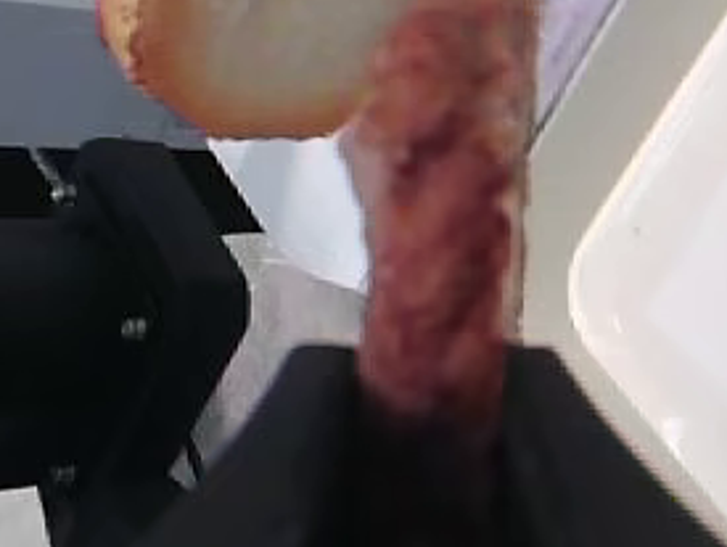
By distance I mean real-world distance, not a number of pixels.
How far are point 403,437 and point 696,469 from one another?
192 mm

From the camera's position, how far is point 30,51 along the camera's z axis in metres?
1.021

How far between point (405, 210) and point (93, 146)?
0.394 meters

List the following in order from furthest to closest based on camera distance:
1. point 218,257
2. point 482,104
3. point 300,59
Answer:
point 218,257 > point 300,59 > point 482,104

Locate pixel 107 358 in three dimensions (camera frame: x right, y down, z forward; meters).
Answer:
(-0.088, 0.029, 0.454)

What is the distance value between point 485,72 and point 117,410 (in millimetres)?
369

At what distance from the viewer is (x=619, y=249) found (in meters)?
0.298

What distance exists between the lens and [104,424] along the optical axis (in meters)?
0.470

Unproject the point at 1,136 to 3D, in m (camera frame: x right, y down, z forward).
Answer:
(-0.290, -0.111, 1.047)

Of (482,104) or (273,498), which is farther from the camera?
(482,104)

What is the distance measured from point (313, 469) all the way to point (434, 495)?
0.016 m

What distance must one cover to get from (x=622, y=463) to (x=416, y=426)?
1.9cm

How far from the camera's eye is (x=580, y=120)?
11.17 inches

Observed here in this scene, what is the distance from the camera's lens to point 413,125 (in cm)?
10.9

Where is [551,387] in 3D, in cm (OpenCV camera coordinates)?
(1.6, 0.9, 10.8)

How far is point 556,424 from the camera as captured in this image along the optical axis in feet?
0.332

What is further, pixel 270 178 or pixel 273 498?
pixel 270 178

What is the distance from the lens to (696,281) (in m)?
0.282

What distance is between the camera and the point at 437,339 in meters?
0.106

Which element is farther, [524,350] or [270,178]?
[270,178]

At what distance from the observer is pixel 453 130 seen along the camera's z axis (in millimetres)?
109

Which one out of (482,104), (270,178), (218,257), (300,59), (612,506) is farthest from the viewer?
(218,257)
